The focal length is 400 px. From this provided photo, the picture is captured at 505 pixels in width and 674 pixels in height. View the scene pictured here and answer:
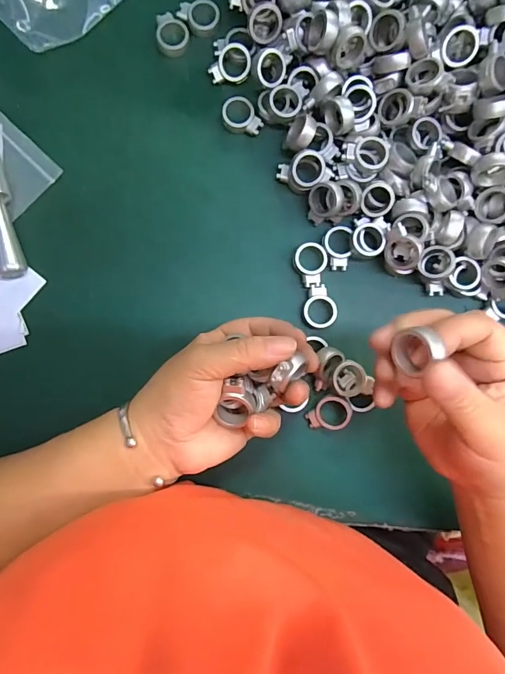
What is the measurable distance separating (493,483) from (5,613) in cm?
24.0

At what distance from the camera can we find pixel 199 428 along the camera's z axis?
238 mm

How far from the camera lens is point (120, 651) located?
0.137 meters

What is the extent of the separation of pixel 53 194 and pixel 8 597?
0.884 feet

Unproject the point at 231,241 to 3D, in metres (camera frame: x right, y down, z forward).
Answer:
(-0.017, -0.078, 0.323)

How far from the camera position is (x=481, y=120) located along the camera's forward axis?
306mm

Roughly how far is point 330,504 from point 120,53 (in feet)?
1.302

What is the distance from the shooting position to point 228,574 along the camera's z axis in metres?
0.183

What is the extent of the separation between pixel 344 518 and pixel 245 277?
0.666 ft

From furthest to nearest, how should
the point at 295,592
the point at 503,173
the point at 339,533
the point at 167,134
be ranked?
the point at 167,134 > the point at 503,173 > the point at 339,533 > the point at 295,592

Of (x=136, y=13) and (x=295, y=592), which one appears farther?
(x=136, y=13)

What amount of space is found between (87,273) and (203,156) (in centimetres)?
13.2

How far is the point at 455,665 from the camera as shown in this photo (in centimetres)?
18.4

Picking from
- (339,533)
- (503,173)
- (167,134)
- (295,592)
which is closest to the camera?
(295,592)

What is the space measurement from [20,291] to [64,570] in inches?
8.52

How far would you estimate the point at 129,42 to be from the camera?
32.0cm

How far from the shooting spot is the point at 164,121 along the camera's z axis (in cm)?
32.1

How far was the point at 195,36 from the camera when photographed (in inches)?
12.60

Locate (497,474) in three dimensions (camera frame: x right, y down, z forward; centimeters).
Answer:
(13.0, 7.3, 22.0)

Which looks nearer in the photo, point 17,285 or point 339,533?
point 339,533

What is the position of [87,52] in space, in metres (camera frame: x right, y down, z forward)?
(-0.133, -0.229, 0.315)

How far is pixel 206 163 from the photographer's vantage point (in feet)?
1.052

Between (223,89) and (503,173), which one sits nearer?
(503,173)
